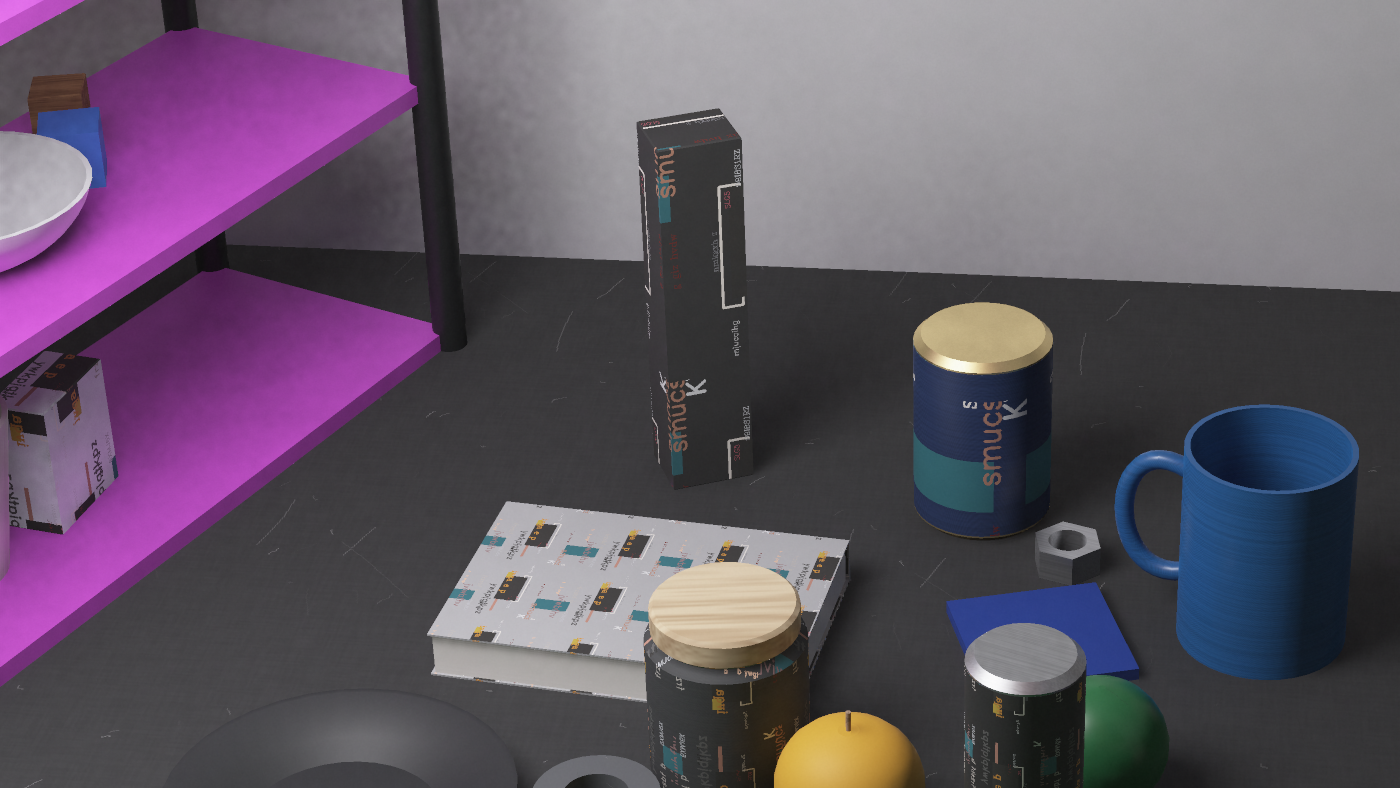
Input: Which one is more in the foreground, the box seen at column 696, row 296 or the jar seen at column 724, row 675?
Output: the jar
Input: Please report the distance between the lens and the mug seen at column 1257, row 542. (in m)
Output: about 1.54 m
Input: Tell me the distance between the camera and the nut seen at column 1067, row 553. (in m)
Output: about 1.66 m
Input: Which sits further from the lens, the point at column 20, row 505 or the point at column 18, row 92?
Output: the point at column 18, row 92
